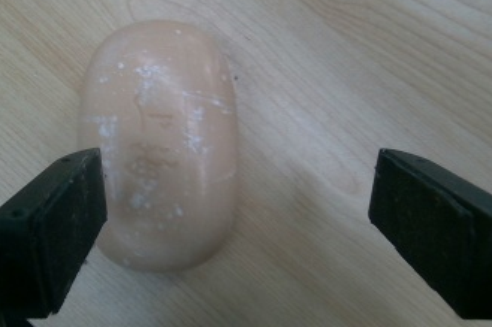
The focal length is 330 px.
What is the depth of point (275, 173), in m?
0.131
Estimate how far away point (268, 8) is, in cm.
13.8
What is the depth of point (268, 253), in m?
0.127
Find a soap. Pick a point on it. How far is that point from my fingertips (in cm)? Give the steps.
Where the fingertips would meet: at (237, 166), depth ~ 11.2 cm
Soap: at (157, 120), depth ~ 10.7 cm
Ahead = object depth - fingertip depth = 10.7 - 11.2 = -0.5 cm
Right of the fingertips ~ -2.6 cm
Down from the fingertips ~ -1.5 cm
Distance = sqrt(ahead**2 + right**2 + down**2) = sqrt((-0.5)**2 + (-2.6)**2 + (-1.5)**2) = 3.0 cm
